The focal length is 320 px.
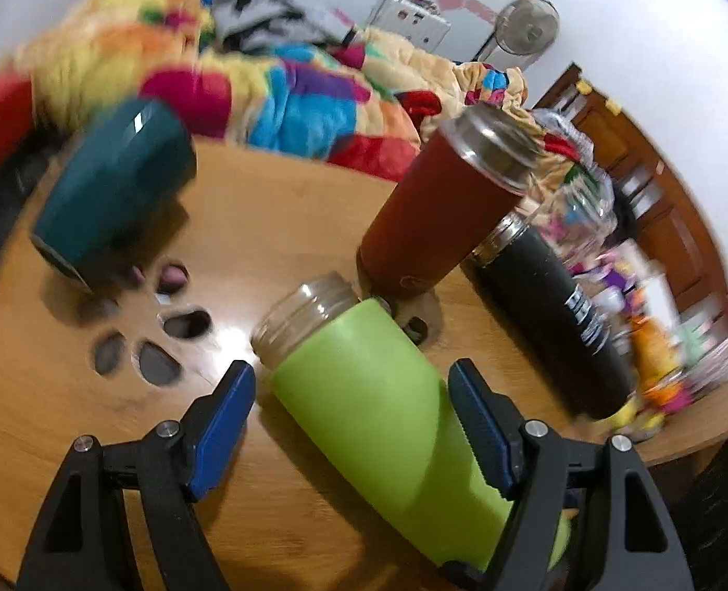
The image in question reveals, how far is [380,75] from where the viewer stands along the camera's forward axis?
1.850 ft

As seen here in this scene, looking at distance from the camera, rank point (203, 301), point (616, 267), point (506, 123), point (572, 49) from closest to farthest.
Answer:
1. point (506, 123)
2. point (203, 301)
3. point (616, 267)
4. point (572, 49)

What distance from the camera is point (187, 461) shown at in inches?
2.56

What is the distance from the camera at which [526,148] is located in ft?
0.411

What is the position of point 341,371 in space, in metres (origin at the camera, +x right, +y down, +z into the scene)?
(-0.008, 0.028, 0.116)

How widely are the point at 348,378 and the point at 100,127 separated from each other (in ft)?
0.560

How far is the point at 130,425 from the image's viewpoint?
0.363 feet

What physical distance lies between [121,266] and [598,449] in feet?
0.740

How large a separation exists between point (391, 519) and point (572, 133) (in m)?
0.948

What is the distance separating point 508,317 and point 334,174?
197 mm

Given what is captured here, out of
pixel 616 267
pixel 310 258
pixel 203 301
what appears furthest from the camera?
pixel 616 267

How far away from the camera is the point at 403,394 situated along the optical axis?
0.116 metres

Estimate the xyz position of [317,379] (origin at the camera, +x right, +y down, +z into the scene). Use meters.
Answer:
(-0.017, 0.032, 0.117)

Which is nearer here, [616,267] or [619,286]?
[619,286]

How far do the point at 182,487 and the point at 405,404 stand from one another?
0.083 m

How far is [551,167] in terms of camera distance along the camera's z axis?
26.03 inches

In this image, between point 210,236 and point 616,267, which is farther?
point 616,267

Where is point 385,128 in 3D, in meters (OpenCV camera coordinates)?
(0.035, -0.255, 0.441)

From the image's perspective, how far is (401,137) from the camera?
1.519 feet

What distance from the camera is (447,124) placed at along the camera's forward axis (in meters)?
0.139

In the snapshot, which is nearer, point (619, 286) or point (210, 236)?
point (210, 236)

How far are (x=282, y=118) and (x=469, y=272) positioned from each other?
31.1cm

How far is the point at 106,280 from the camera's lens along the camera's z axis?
0.436 feet
